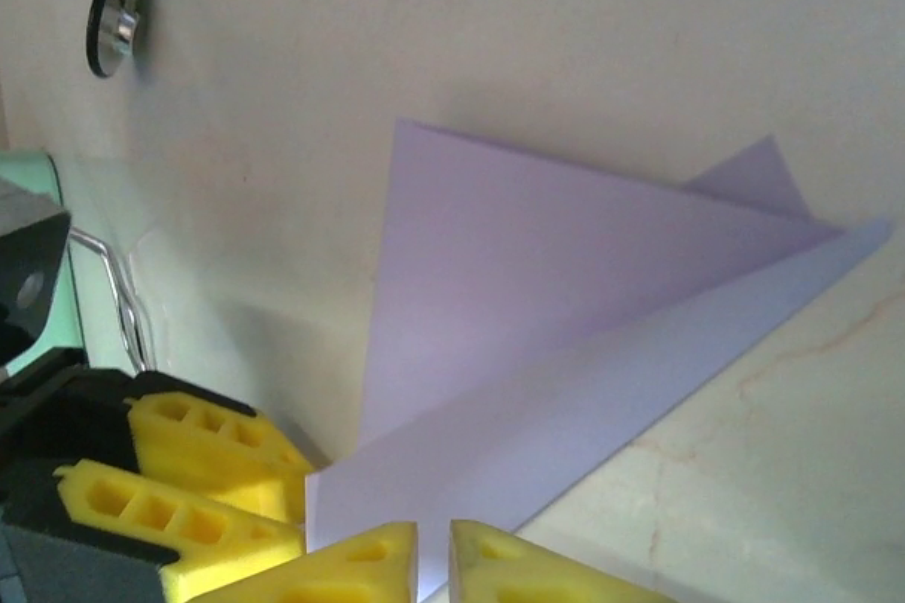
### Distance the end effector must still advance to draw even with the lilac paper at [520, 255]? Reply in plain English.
5.3 cm ahead.

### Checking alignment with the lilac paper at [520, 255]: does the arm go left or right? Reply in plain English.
My answer: right.

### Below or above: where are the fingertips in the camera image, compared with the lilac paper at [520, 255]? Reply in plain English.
The fingertips appear below the lilac paper at [520, 255] in the camera image.

